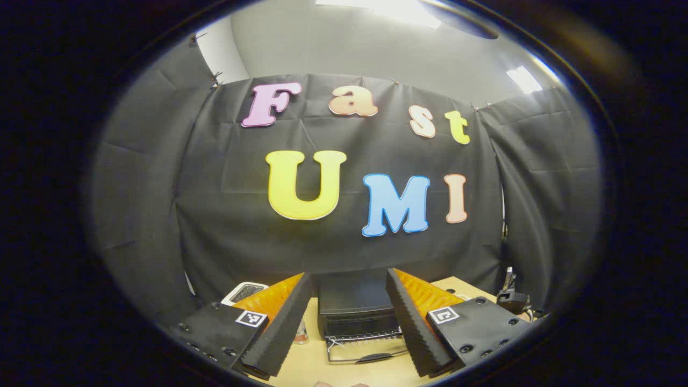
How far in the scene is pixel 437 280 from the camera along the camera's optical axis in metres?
0.82

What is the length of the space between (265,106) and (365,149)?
592 millimetres

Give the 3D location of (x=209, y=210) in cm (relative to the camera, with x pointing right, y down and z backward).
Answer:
(-65.2, 7.5, -64.2)

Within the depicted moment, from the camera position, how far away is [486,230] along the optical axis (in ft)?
2.94

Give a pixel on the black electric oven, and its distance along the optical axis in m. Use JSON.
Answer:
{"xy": [356, 303], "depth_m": 0.418}

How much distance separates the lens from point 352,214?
2.497ft

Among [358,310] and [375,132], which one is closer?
[358,310]

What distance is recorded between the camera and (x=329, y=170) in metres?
0.75

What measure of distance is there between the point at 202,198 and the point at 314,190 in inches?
22.98

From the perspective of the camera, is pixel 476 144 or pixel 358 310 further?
pixel 476 144

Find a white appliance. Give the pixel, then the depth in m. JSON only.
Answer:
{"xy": [244, 293], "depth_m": 0.452}

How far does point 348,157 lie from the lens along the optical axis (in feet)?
2.54

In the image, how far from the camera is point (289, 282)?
12.9 centimetres

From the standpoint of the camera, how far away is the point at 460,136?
0.90 m

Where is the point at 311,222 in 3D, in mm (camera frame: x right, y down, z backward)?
(-142, 128, -729)

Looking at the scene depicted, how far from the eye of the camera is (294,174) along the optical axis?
72.2 cm

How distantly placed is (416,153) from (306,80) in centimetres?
78.5

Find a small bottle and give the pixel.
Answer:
[301, 334]

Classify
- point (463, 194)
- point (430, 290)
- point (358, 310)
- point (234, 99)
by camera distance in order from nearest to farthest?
point (430, 290)
point (358, 310)
point (234, 99)
point (463, 194)

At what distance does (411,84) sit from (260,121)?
1035 millimetres
